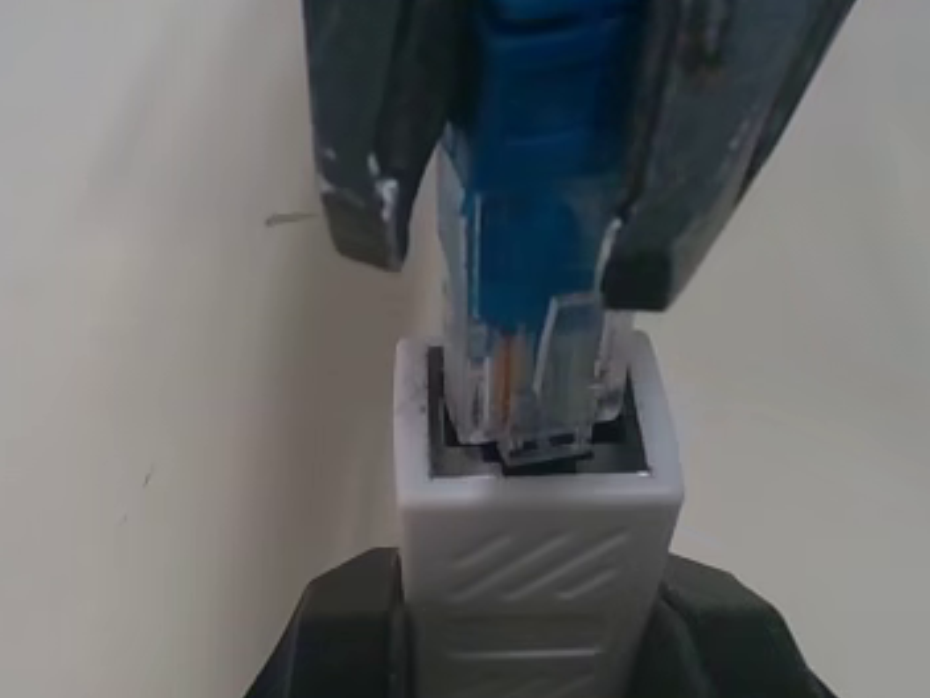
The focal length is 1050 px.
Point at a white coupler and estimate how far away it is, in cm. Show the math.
Location: (532, 575)
Edge pixels: (401, 538), (671, 533)
Apparent size = sqrt((671 - 401)^2 + (538 - 533)^2) = 270 px
Physical size: about 1.9 cm
Depth = focal length * physical size / apparent size = 1050 * 1.9 / 270 = 7.4 cm
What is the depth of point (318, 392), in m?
0.131
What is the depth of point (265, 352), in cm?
13.6
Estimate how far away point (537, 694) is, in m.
0.090
